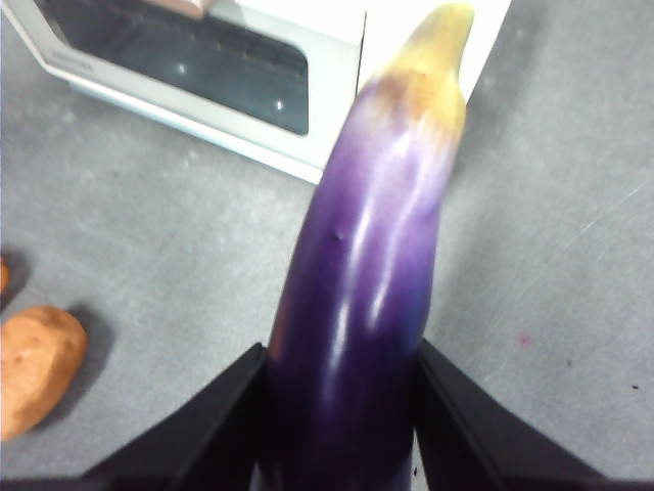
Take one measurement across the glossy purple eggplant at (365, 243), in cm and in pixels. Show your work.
Actual span ≈ 2.8 cm
Edges: (300, 233), (434, 255)
Apparent span = √((434 − 300)² + (255 − 233)²) = 136 px
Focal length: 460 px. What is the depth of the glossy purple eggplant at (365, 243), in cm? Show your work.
Depth = focal length × actual span / apparent span = 460 × 2.8 / 136 = 9.5 cm
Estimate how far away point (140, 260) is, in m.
0.38
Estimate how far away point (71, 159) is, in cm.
41.7
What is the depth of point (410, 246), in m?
0.09
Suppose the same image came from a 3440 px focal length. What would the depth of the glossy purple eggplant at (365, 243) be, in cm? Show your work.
Depth = focal length × actual span / apparent span = 3440 × 2.8 / 136 = 70.8 cm
